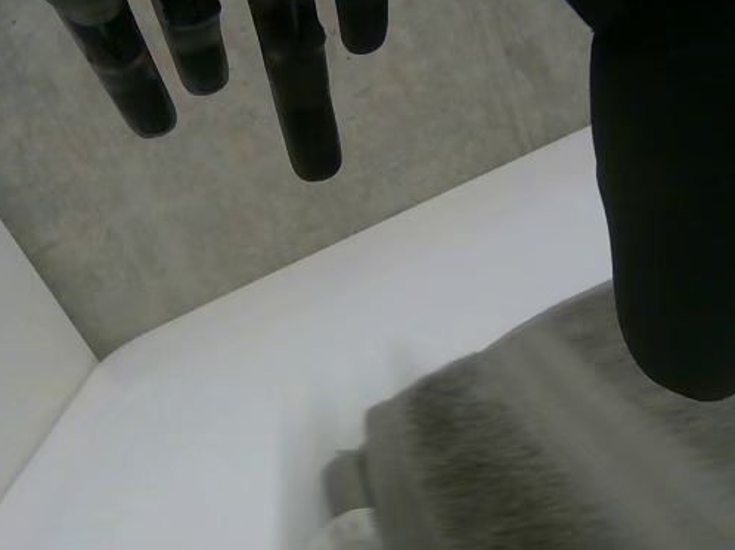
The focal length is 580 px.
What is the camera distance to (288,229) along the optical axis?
674 millimetres

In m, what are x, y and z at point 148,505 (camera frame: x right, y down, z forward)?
(-0.132, 0.139, 0.351)

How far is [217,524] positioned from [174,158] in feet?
1.444

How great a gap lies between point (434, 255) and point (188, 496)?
28.1cm

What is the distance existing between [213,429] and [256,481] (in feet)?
0.292

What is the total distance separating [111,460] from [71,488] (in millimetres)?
30

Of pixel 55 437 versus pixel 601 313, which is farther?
pixel 55 437

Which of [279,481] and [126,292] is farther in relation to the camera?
[126,292]

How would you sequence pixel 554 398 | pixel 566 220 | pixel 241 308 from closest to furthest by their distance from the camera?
pixel 554 398, pixel 566 220, pixel 241 308

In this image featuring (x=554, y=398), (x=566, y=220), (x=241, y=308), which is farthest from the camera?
(x=241, y=308)

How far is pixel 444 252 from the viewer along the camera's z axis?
508 mm

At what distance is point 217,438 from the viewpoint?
389mm

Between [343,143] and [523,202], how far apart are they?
0.223 m

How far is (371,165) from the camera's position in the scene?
2.180 feet

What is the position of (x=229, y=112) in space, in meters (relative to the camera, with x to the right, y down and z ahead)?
(-0.149, -0.176, 0.629)

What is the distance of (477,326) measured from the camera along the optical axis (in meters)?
0.371

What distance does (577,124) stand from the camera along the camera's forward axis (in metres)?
0.678

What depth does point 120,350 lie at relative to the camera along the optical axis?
665mm

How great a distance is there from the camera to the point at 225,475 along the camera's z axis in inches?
13.58

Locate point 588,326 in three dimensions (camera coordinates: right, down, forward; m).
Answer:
(0.122, 0.029, 0.317)

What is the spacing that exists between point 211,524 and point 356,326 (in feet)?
0.612

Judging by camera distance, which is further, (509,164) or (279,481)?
(509,164)

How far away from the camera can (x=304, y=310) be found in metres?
0.533
